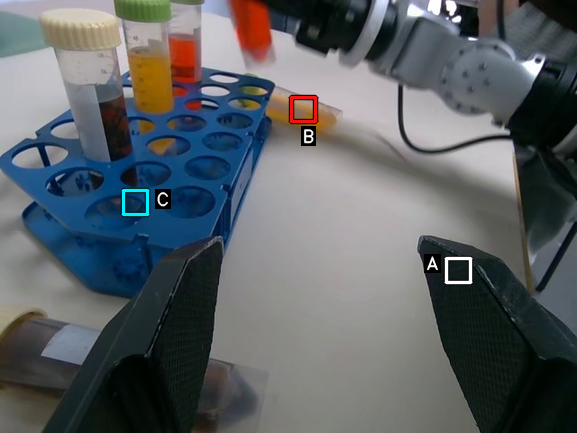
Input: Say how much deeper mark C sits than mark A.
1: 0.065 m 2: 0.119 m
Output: 2
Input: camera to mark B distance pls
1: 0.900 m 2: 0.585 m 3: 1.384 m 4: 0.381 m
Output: 4
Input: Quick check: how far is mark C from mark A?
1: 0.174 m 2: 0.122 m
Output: 1
